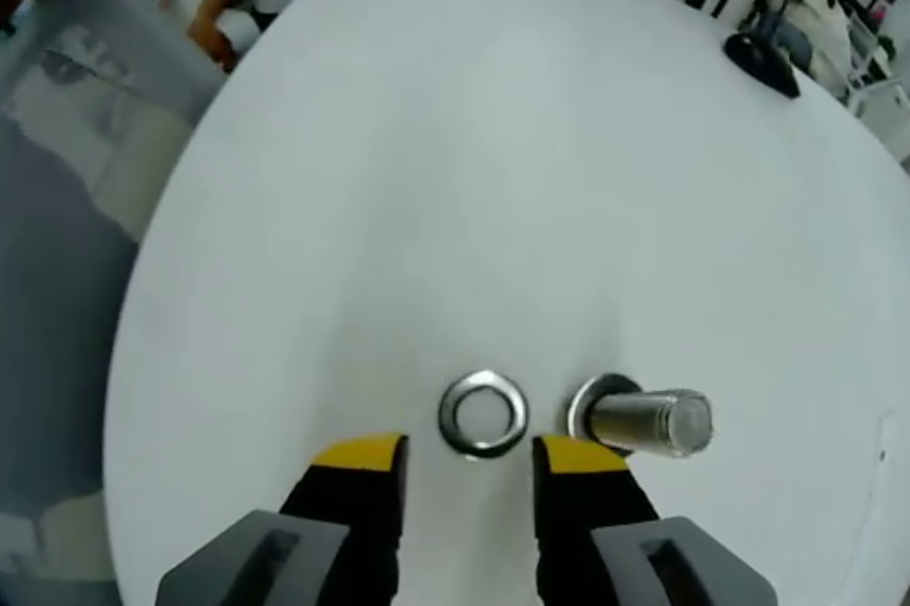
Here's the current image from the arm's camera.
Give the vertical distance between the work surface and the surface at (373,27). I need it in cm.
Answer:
0.0
